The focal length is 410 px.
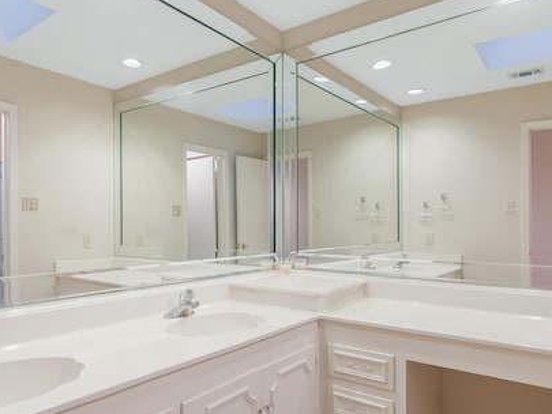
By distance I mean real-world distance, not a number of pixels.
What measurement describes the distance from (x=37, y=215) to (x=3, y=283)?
255 millimetres

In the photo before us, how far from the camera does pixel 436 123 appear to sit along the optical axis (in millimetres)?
2179

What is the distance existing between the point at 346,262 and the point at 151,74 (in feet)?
4.81

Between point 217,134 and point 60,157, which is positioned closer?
point 60,157

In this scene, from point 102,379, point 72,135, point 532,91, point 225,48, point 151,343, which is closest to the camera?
point 102,379

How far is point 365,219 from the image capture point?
2.43 m

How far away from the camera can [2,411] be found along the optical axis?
76 cm

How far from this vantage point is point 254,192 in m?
2.55

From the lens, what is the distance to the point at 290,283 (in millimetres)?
2124

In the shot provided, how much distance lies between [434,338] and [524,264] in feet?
2.13

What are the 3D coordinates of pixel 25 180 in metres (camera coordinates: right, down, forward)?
(-0.87, -0.09, 1.34)

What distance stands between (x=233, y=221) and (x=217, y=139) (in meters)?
0.49

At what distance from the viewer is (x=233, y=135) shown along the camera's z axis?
2463mm

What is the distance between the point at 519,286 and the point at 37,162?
2014 mm

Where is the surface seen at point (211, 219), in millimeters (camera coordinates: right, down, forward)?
(-374, 76, 2303)

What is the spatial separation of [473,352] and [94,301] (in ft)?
4.50

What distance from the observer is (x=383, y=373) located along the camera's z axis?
5.28 feet

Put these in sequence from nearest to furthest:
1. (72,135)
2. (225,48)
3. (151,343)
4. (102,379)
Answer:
(102,379) < (151,343) < (72,135) < (225,48)

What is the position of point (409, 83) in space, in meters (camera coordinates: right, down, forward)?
(0.69, -0.65, 2.28)

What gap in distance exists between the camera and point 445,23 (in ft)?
7.05

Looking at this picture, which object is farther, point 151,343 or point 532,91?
point 532,91

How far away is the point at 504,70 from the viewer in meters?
2.01

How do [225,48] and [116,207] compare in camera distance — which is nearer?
[116,207]
